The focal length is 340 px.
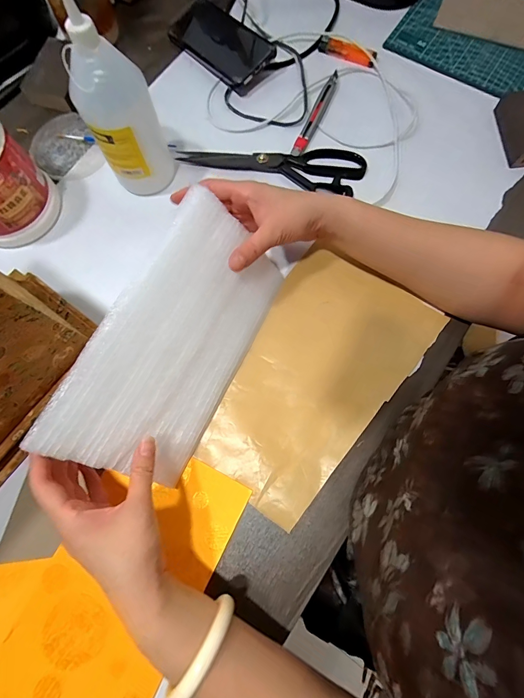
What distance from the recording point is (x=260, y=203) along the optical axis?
34.1 centimetres

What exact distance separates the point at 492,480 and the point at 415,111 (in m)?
0.496

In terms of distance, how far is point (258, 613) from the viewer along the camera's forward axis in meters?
0.330

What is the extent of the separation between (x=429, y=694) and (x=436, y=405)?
0.169 metres

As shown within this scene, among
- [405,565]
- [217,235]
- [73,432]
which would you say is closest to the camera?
[405,565]

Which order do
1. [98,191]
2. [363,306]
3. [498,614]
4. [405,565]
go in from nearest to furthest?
[498,614]
[405,565]
[363,306]
[98,191]

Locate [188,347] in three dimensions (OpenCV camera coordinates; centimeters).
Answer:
(-7.1, -0.1, 33.1)

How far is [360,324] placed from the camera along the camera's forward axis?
401 millimetres

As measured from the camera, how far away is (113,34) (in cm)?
50.7

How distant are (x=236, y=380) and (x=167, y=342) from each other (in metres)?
0.102

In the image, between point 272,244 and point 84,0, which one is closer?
point 272,244

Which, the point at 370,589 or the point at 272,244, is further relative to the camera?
the point at 272,244

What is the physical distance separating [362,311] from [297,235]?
123mm

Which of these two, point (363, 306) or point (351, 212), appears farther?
point (363, 306)

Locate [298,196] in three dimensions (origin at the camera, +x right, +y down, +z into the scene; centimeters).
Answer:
(3.7, -15.6, 35.0)

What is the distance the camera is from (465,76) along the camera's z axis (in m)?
0.495

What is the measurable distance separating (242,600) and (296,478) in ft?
0.409

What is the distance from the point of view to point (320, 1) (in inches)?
21.06

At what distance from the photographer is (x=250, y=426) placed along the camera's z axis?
37.7cm

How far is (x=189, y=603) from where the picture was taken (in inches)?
10.80

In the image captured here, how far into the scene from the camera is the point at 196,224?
0.324 meters

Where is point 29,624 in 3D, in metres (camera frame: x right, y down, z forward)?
(-0.224, 0.265, 0.329)

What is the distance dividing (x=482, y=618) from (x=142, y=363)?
28.1 cm
